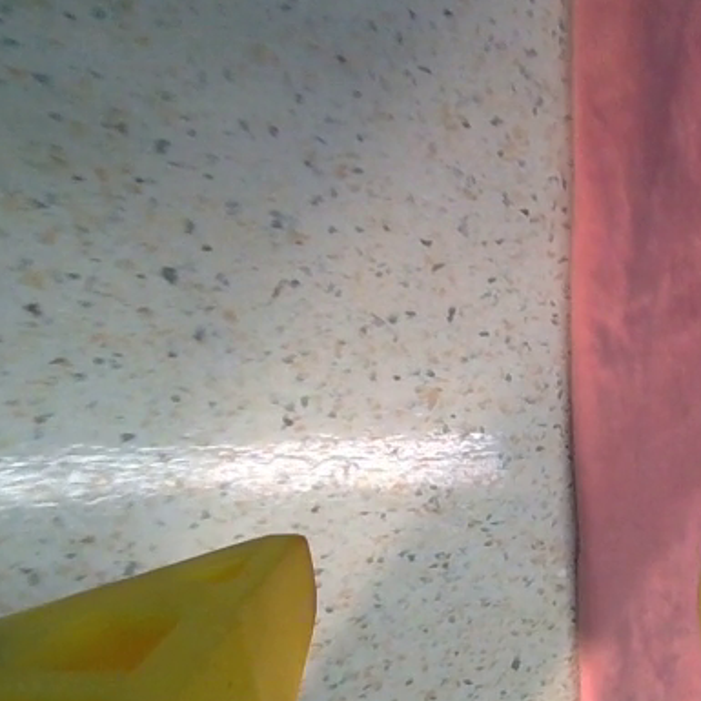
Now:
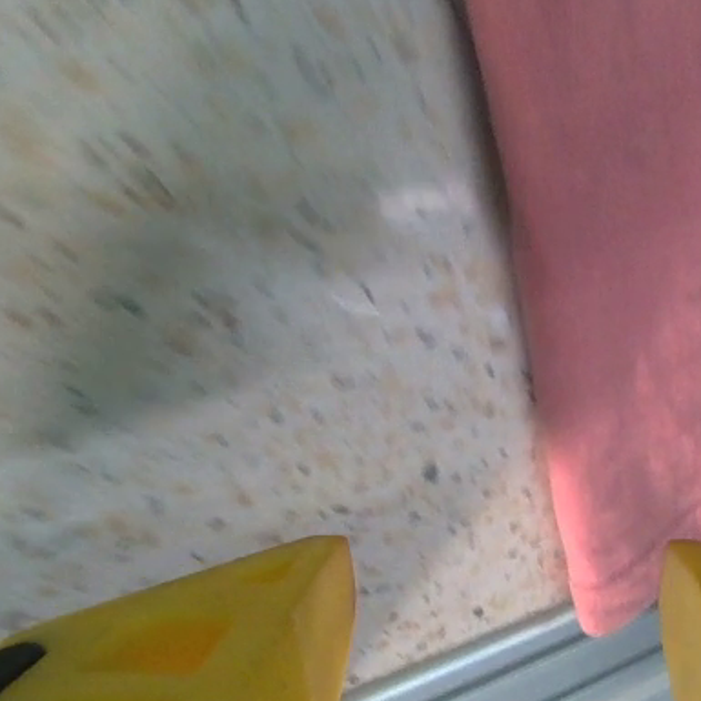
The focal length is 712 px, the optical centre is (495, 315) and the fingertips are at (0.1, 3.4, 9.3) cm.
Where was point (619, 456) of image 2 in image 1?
[622, 689]
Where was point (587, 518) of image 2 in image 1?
out of view
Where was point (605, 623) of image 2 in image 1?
out of view
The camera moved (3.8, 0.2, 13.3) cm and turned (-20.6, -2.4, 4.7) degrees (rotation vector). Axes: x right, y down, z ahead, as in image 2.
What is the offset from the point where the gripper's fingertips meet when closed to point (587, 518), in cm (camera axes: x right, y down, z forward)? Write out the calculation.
In image 1: out of view, so can't triangulate
Depth by eye ~ 16.4 cm
Right of the camera = (x - centre x) * depth / focal length = (587 - 495) * 16.4 / 712 = 2.1 cm
Down from the camera = (y - centre y) * depth / focal length = (518 - 315) * 16.4 / 712 = 4.7 cm
From the fingertips = (right, down, depth) - fingertips = (2.1, 4.7, 16.4) - (0.1, 3.4, 9.3) = (2.0, 1.3, 7.1) cm
Between the fingers? no
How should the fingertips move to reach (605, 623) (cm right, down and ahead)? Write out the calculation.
In image 1: out of view, so can't triangulate
Depth by eye ~ 18.4 cm
Right of the camera = (x - centre x) * depth / focal length = (605 - 495) * 18.4 / 712 = 2.8 cm
Down from the camera = (y - centre y) * depth / focal length = (623 - 315) * 18.4 / 712 = 8.0 cm
From the fingertips = (right, down, depth) - fingertips = (2.8, 8.0, 18.4) - (0.1, 3.4, 9.3) = (2.7, 4.6, 9.1) cm
Between the fingers? no
